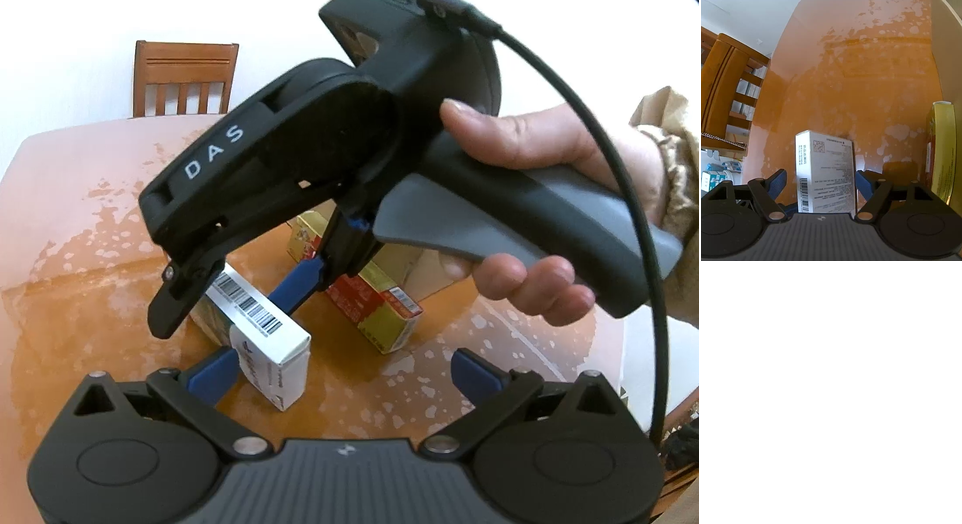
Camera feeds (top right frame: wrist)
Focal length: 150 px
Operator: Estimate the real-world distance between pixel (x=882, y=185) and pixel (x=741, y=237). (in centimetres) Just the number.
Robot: 7.9
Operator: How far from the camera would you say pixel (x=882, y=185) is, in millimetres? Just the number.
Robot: 84
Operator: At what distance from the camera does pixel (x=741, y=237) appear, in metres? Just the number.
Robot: 0.036
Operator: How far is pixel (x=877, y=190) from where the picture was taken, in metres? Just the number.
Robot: 0.078
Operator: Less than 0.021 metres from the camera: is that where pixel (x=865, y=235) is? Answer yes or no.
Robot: no
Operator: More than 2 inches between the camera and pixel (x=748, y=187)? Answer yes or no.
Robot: yes
